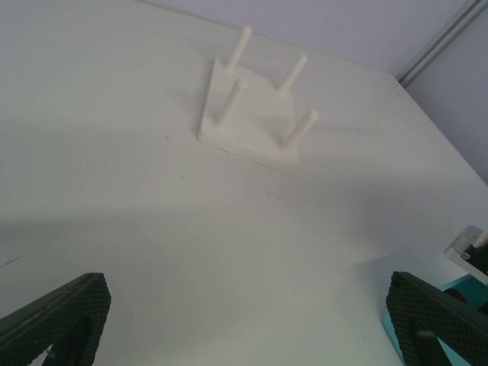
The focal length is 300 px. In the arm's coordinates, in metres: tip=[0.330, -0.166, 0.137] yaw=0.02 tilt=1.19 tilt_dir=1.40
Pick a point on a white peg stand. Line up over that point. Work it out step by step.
White peg stand: pixel (253, 131)
Where the gripper would land: (157, 363)
Offset right in the image ≈ 0.064 m
Offset up in the image ≈ 0.231 m
Image right, in the arm's axes = (cos(yaw), sin(yaw)) = (cos(0.02), sin(0.02)) = (1.000, 0.020)
Image up, in the arm's axes = (-sin(yaw), cos(yaw)) = (-0.020, 1.000)
Move = offset right × image right + offset up × image up = 0.064 × (1.000, 0.020) + 0.231 × (-0.020, 1.000) = (0.059, 0.232) m
Goal = tip + move = (0.330, -0.166) + (0.059, 0.232) = (0.389, 0.066) m
Distance to move = √(0.059² + 0.232²) = 0.239 m
Lined up to begin with (within 0.02 m)? 0.239 ≥ 0.02, so no
